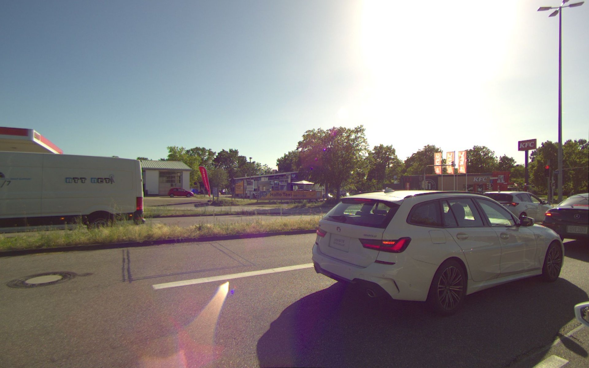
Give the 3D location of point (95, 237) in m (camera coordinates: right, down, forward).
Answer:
(-4.85, 1.19, 7.29)

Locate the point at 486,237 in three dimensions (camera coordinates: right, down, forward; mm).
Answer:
(2548, 656, 4049)

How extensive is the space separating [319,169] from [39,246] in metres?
26.7

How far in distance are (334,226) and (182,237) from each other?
219 inches

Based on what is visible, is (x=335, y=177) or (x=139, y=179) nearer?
(x=139, y=179)

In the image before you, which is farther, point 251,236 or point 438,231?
point 251,236

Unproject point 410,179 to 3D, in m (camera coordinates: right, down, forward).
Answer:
(29.21, -1.69, 77.53)

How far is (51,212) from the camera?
8.92m

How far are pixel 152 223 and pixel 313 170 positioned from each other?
2288 cm

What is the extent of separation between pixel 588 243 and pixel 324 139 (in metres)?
23.3

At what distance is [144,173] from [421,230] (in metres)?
9.55

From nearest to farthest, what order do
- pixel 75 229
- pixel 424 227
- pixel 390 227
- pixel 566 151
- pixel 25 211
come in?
pixel 390 227 → pixel 424 227 → pixel 75 229 → pixel 25 211 → pixel 566 151

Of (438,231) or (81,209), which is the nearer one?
(438,231)

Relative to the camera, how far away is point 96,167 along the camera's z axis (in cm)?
962

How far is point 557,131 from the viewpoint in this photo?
21.7 meters

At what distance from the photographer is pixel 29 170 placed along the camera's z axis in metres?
8.74

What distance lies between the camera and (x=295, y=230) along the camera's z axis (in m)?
9.86

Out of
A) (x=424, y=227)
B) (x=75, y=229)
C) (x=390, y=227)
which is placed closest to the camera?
(x=390, y=227)

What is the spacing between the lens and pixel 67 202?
9110 mm

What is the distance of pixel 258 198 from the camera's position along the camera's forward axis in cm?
3476

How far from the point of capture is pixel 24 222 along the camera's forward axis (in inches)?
280

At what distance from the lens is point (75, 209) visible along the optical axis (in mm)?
9232

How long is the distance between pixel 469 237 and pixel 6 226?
37.1ft
